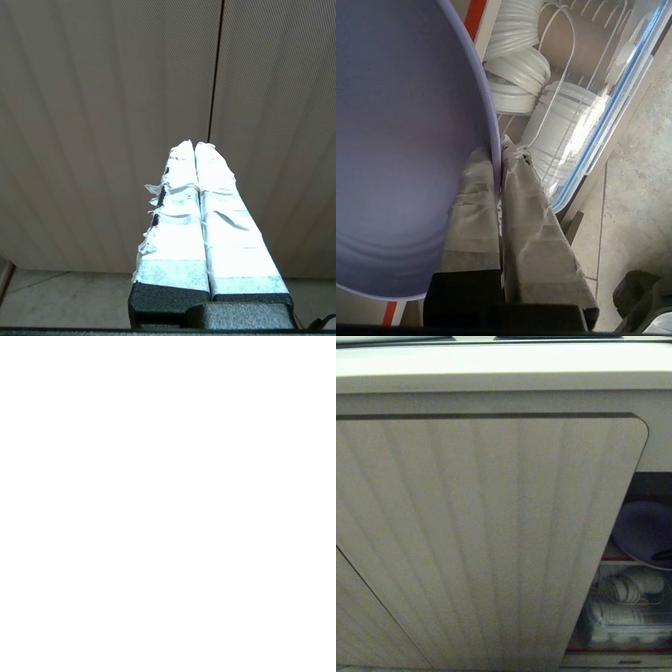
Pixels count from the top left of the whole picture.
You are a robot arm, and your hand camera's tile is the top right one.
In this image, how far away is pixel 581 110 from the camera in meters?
0.351

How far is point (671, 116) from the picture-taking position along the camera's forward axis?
23.01 inches

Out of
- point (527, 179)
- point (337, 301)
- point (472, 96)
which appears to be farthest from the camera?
point (337, 301)

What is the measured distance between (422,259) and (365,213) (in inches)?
2.13

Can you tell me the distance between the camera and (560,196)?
0.382 metres

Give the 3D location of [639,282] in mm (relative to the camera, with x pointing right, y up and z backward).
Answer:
(281, -241, -656)

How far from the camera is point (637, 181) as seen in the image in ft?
2.095

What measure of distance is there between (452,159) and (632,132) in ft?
1.765

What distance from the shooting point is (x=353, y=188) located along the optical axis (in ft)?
0.637

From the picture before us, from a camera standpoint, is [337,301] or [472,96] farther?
[337,301]

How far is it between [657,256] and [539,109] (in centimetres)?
47.3

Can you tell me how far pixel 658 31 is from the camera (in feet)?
0.979

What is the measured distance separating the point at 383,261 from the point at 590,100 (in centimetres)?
27.0

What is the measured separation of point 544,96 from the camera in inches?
14.94

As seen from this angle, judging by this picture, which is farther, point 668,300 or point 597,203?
point 597,203

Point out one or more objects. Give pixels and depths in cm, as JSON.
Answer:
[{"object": "dish", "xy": [336, 140], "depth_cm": 18.9}]

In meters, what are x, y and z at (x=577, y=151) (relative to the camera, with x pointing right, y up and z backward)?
(0.084, 0.020, -0.359)

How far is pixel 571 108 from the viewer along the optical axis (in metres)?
0.358
